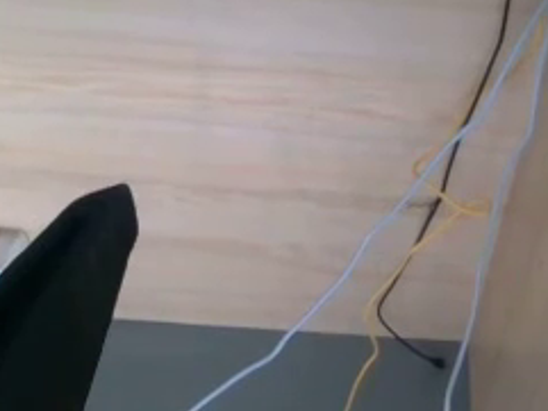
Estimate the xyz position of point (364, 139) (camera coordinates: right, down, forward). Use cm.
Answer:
(11.7, -8.1, 96.5)

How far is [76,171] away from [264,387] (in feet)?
1.384

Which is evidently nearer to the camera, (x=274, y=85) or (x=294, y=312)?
(x=274, y=85)

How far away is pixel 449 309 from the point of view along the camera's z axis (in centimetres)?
116.1

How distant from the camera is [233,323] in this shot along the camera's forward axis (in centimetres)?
126.4

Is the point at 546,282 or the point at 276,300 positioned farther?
the point at 276,300

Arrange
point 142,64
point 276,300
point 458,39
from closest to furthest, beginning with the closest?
point 458,39 < point 142,64 < point 276,300

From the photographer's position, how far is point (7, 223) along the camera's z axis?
1171 mm

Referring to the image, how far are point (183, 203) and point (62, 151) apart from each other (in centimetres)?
16.8

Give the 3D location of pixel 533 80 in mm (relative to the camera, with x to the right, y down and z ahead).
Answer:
(298, -143, 858)

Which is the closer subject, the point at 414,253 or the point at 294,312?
the point at 414,253

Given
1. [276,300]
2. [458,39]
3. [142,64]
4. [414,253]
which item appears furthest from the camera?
[276,300]

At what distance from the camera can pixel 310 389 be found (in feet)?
3.846

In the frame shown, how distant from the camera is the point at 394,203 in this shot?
1.031m

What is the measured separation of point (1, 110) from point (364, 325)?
609 millimetres

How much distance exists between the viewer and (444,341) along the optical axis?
1.215m

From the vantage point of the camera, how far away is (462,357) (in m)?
1.176

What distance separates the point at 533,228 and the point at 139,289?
653mm

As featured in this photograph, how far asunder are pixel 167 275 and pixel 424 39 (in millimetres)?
561

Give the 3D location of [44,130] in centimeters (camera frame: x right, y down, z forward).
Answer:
(-28.7, -9.3, 103.7)

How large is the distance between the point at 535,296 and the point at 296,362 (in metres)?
0.486

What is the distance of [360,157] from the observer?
3.238 feet

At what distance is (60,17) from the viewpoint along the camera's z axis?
36.10 inches
